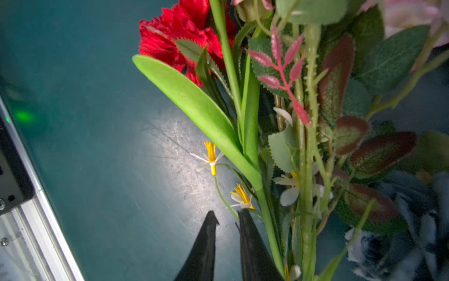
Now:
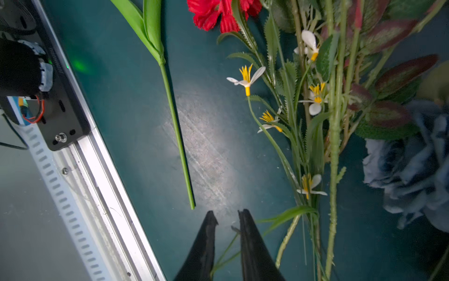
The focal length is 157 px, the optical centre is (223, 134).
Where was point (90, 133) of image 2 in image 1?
[34, 197]
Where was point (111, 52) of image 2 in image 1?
[58, 106]
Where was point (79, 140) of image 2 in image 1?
[22, 205]
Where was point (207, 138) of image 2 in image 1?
[166, 203]
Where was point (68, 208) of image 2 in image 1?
out of view
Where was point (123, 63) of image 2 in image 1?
[70, 118]
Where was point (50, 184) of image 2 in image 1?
out of view
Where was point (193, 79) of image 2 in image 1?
[149, 139]
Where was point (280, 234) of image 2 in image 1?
out of view
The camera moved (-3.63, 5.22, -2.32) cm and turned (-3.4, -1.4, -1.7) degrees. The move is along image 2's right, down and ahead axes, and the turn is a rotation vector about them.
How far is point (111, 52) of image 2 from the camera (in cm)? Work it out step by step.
Match in image 1: (58, 106)
Lens distortion: small, but non-square pixels can throw off triangulation
Depth ≈ 19.9 cm
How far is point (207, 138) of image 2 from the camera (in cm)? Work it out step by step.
Match in image 1: (166, 203)
Lens distortion: small, but non-square pixels can throw off triangulation
Depth ≈ 19.1 cm
